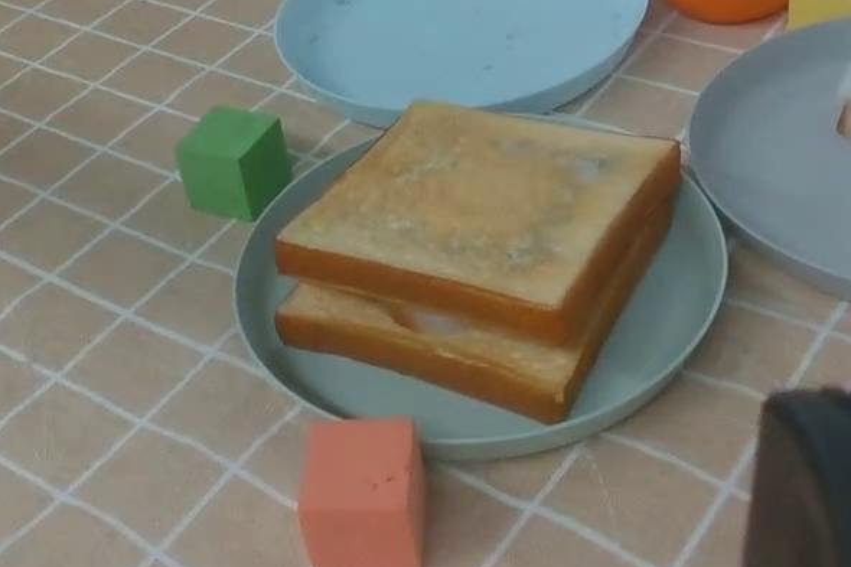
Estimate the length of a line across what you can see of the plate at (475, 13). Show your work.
True span ≈ 18.6 cm
Edge pixels: (274, 34), (646, 3)
Span in the image = sqrt((646 - 274)^2 + (34 - 3)^2) = 373 px
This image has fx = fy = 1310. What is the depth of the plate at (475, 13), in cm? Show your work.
Distance from the camera = focal length * true span / span in the image = 1310 * 18.6 / 373 = 65.3 cm
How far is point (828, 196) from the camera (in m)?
0.520
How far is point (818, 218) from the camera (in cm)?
51.1
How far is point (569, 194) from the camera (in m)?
0.482
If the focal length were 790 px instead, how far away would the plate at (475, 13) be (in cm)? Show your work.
Distance from the camera = focal length * true span / span in the image = 790 * 18.6 / 373 = 39.4 cm
